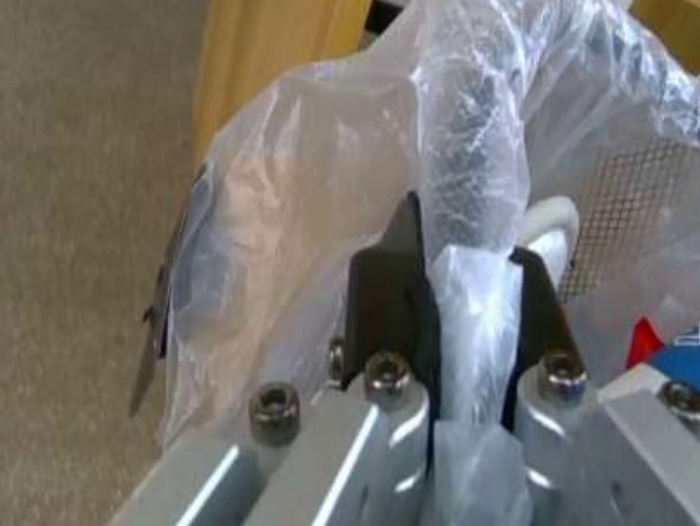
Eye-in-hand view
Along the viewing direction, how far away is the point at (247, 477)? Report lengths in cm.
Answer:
9cm.
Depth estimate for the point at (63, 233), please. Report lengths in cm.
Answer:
55cm.
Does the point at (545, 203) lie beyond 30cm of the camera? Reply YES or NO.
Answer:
NO.
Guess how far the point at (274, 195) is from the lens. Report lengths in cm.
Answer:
16cm.
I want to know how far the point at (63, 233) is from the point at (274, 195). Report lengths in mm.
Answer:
470mm.
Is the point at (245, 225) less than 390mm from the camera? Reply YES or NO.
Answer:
YES.
